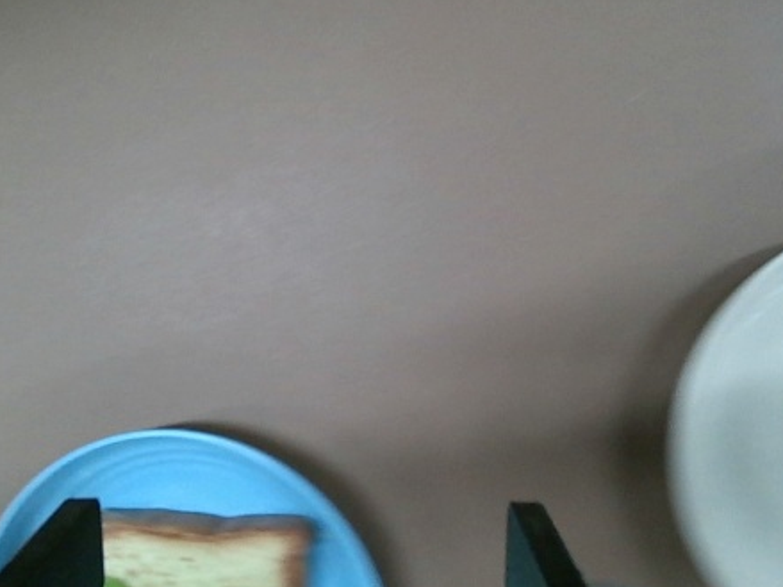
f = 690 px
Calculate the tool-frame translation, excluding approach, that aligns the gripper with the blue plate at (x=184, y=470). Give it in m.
0.069 metres left, 0.054 metres down

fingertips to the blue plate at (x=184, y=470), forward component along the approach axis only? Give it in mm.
Approximately 155 millimetres

